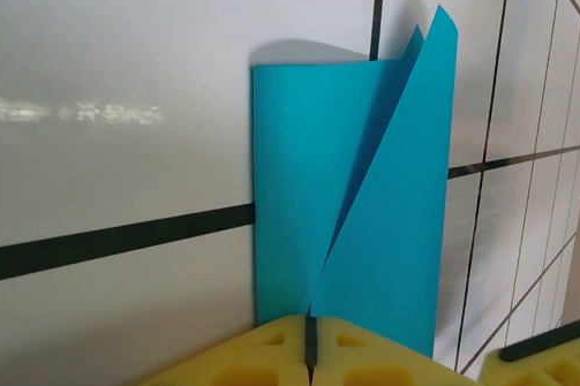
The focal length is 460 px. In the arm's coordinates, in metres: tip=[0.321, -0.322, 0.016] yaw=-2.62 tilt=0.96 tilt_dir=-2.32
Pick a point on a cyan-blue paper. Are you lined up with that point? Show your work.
Cyan-blue paper: pixel (351, 137)
Where the gripper would land if lowered straight down: (285, 329)
Error right in the picture ~ 0.016 m
Error up in the picture ~ 0.039 m
Picture right, in the arm's axes = (cos(yaw), sin(yaw)) = (cos(-2.62), sin(-2.62)) = (-0.867, -0.498)
Picture up, in the arm's axes = (-sin(yaw), cos(yaw)) = (0.498, -0.867)
Move = error right * picture right + error up * picture up = 0.016 * (-0.867, -0.498) + 0.039 * (0.498, -0.867) = (0.006, -0.042) m
New position = tip + move = (0.321, -0.322) + (0.006, -0.042) = (0.327, -0.364) m
Distance to move = sqrt(0.006**2 + (-0.042)**2) = 0.042 m
Lined up (within 0.02 m)? 0.042 >= 0.02, so no
